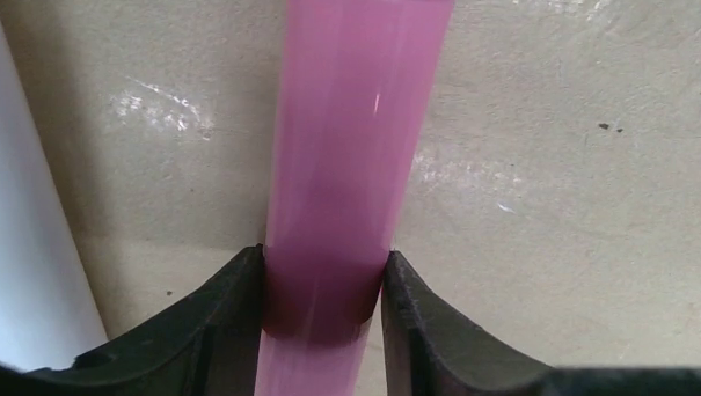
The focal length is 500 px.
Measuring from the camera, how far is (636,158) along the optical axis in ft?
0.49

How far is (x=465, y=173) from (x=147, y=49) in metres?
0.09

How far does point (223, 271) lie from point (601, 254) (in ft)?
0.41

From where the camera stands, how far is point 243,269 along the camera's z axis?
0.12m

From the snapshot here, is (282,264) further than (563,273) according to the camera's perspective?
No

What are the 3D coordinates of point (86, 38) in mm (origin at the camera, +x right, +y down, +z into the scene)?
(-66, -40, 122)

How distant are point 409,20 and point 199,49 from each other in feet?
0.20

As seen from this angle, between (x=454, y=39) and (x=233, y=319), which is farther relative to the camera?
(x=454, y=39)

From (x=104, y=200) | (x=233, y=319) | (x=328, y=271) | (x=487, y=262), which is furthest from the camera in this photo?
(x=487, y=262)

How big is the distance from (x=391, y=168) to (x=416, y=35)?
0.03 meters

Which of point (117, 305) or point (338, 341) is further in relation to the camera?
point (117, 305)

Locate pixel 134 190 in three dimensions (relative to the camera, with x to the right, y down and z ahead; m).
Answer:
(-0.062, -0.002, 0.143)

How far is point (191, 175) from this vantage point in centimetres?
14.2

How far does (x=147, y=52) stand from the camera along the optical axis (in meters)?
0.12

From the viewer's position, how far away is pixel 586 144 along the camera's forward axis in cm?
14.7

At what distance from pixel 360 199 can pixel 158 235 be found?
0.07 m

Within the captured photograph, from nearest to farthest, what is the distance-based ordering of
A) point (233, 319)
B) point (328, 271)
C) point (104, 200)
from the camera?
point (233, 319), point (328, 271), point (104, 200)

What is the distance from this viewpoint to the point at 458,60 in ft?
0.43

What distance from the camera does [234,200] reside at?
0.15 metres

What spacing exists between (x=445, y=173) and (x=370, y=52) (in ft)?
0.21

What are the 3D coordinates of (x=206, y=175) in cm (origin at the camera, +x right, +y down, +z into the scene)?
(-4.1, -0.7, 14.2)

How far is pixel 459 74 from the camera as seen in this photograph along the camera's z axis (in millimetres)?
133

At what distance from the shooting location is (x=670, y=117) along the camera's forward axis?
144mm
